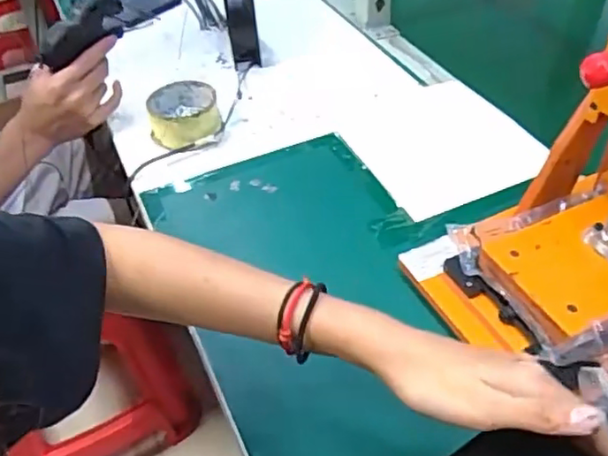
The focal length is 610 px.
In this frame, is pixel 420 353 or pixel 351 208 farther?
pixel 351 208

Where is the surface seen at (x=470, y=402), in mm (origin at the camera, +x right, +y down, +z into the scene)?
(90, 95, 330)

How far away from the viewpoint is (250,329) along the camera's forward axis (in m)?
0.393

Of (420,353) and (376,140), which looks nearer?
(420,353)

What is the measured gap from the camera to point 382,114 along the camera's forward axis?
79.2cm

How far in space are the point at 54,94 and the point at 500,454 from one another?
2.024ft

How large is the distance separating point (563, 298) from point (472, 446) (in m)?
0.151

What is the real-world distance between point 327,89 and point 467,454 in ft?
1.746

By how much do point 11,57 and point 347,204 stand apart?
7.210 ft

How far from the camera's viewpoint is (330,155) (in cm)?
69.9

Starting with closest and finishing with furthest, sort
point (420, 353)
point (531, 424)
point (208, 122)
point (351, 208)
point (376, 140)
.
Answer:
point (531, 424) → point (420, 353) → point (351, 208) → point (208, 122) → point (376, 140)

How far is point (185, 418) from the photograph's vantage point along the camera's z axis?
4.036 ft

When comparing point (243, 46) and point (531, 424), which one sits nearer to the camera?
point (531, 424)

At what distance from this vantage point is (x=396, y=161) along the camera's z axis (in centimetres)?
78.1

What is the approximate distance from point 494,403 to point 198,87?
55.3 cm

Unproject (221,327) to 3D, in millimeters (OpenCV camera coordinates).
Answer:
(-55, 66, 405)

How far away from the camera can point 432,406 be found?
0.338 m

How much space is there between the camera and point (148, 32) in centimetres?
95.8

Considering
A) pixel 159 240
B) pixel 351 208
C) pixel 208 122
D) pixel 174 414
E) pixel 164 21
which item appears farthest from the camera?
pixel 174 414

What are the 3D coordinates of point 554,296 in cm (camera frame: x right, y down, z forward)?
(19.2, 5.2, 46.5)

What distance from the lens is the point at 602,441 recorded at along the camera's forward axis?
0.344 meters

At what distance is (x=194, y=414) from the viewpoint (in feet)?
4.049

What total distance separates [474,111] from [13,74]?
1937 mm
